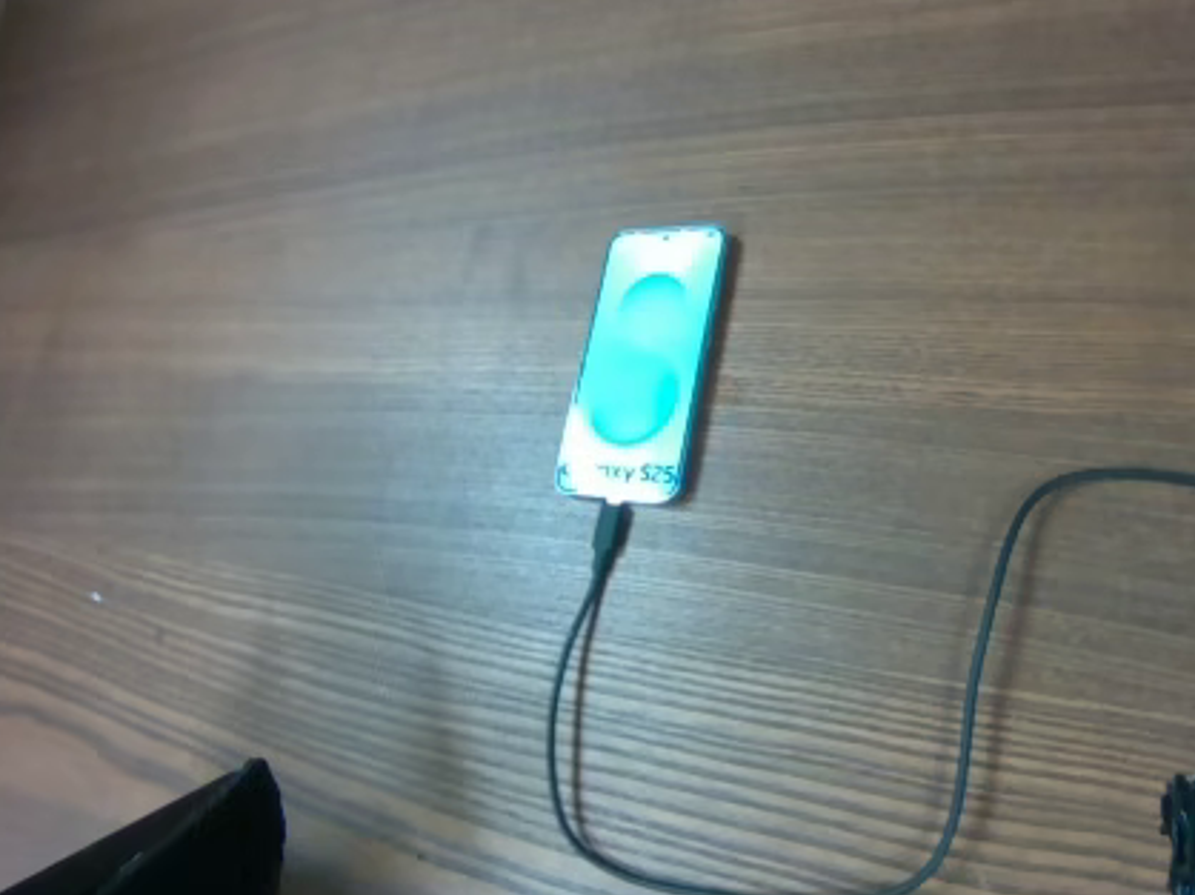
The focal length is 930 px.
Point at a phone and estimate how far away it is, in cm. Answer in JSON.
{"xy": [627, 441], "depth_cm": 45.5}
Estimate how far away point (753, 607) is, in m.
0.415
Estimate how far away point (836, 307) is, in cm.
44.5
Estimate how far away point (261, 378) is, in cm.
57.6
